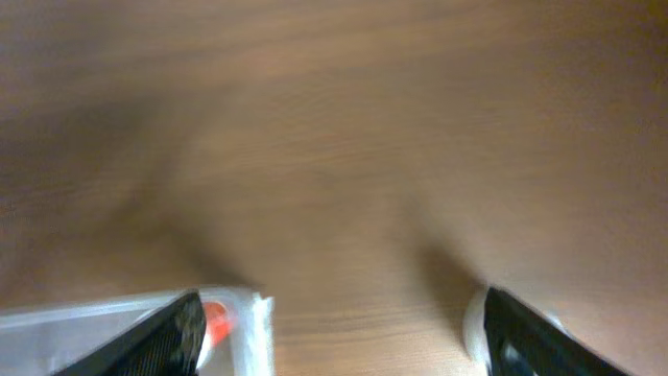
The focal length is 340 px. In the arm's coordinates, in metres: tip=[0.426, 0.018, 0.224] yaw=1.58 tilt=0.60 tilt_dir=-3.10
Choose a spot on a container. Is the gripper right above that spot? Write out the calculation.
Container: at (49, 335)
Spot straight below the gripper: (336, 264)
Error right in the picture ~ -0.274 m
Error up in the picture ~ -0.071 m
Picture right, in the arm's axes = (cos(yaw), sin(yaw)) = (cos(1.58), sin(1.58)) = (-0.009, 1.000)
Picture up, in the arm's axes = (-sin(yaw), cos(yaw)) = (-1.000, -0.009)
Move = error right * picture right + error up * picture up = -0.274 * (-0.009, 1.000) + (-0.071) * (-1.000, -0.009) = (0.073, -0.273) m
Target = tip + move = (0.426, 0.018) + (0.073, -0.273) = (0.499, -0.255) m
Distance to move = sqrt(0.073**2 + (-0.273)**2) = 0.283 m
Lined up (within 0.02 m)? 0.283 >= 0.02, so no
